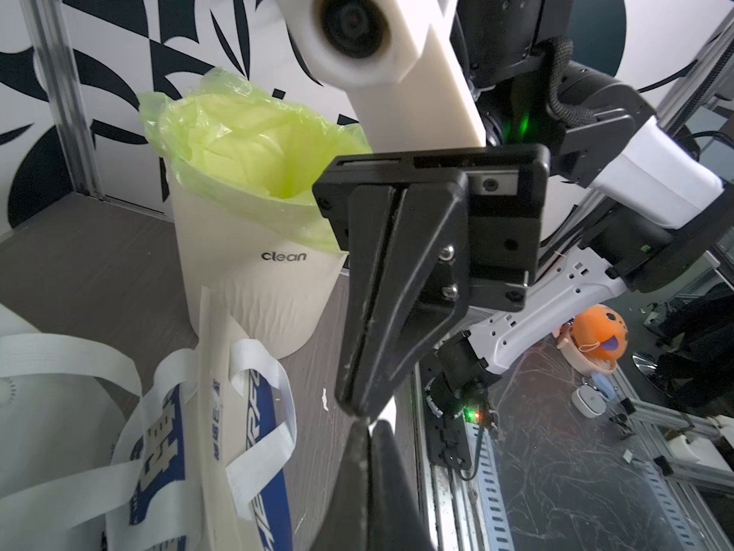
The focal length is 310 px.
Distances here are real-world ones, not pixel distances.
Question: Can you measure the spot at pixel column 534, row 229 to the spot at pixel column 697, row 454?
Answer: 35.7 in

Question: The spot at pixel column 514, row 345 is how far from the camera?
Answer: 16.7 in

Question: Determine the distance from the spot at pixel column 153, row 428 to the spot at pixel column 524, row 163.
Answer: 11.9 in

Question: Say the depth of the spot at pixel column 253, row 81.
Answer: 20.6 in

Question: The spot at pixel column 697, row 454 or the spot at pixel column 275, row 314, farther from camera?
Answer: the spot at pixel column 697, row 454

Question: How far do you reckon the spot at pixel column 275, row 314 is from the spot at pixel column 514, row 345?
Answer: 12.8 in

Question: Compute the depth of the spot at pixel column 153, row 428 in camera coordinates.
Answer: 9.7 in

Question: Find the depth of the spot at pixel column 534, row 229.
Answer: 4.8 in

